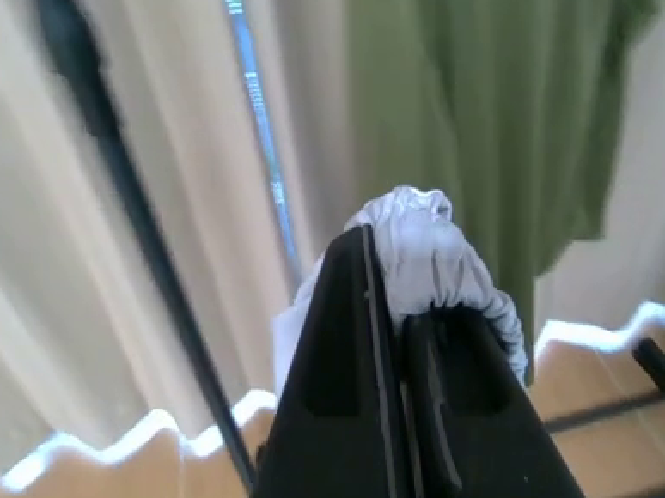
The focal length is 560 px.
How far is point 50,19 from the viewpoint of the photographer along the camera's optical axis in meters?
0.331

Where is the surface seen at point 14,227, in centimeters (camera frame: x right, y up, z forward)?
(-38.1, 2.5, 67.6)

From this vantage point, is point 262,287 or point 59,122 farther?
point 262,287

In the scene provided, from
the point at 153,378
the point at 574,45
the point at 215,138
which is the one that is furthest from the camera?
the point at 153,378

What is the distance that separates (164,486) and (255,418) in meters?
0.192

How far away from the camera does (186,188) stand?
0.675m

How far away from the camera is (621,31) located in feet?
1.568

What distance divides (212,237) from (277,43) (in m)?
0.270

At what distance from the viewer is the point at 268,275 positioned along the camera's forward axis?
787mm

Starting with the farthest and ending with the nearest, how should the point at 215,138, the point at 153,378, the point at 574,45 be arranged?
1. the point at 153,378
2. the point at 215,138
3. the point at 574,45

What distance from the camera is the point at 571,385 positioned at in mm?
1003

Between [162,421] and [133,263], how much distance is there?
441 millimetres

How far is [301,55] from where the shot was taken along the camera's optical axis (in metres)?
0.589

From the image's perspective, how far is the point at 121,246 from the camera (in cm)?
68.9

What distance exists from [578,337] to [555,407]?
0.137m

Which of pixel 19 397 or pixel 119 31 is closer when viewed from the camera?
pixel 119 31

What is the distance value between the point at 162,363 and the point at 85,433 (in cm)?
22.3

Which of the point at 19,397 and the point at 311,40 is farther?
the point at 19,397

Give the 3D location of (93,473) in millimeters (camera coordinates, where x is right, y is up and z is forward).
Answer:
(-429, -404, 995)

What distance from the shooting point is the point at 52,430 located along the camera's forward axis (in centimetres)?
92.2

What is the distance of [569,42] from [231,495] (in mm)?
838

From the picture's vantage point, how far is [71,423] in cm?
90.1

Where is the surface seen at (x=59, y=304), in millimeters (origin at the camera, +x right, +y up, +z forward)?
(-372, -77, 765)
